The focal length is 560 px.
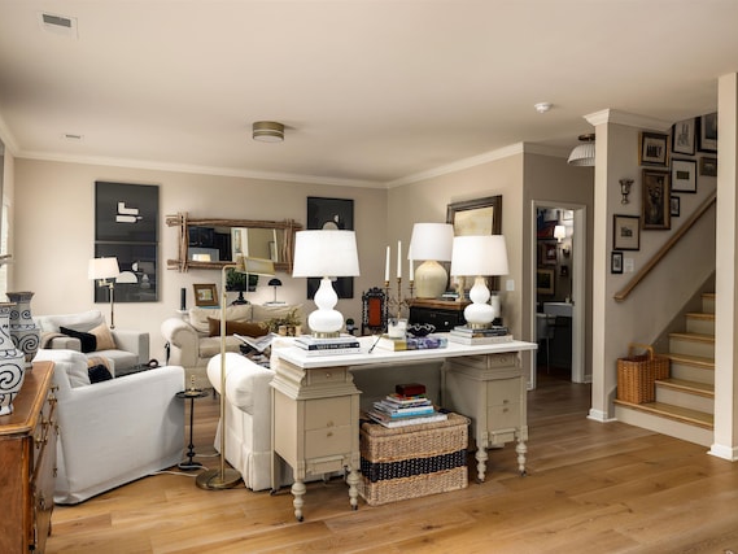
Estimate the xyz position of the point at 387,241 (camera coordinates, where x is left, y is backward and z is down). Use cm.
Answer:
(-27, -822, -52)

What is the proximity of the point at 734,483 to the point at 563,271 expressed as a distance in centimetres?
459

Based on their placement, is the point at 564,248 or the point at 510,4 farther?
the point at 564,248

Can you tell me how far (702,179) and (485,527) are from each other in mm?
4321

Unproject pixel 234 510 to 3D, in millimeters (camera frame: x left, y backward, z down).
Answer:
(698, -2892, 1209)

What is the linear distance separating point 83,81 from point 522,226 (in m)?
4.13

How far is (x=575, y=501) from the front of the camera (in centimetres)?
302

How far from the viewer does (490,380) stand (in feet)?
10.9

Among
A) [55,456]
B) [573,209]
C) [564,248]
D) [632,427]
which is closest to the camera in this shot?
[55,456]

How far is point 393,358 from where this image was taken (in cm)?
301

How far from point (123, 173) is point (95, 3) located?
4.15 metres

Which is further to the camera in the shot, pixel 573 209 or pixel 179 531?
pixel 573 209

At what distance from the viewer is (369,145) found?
19.2ft

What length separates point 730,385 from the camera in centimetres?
376

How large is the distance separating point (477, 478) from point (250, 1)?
2906mm

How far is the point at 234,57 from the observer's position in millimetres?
3456

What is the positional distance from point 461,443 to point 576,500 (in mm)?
676

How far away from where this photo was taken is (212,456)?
12.2 ft

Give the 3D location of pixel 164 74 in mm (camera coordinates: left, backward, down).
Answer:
(1379, -3758, -1362)

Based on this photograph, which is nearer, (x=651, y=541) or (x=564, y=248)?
(x=651, y=541)

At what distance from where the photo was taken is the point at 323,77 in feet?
12.5

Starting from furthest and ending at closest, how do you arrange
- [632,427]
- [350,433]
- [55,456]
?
[632,427]
[350,433]
[55,456]

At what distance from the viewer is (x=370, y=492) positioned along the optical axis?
9.77ft
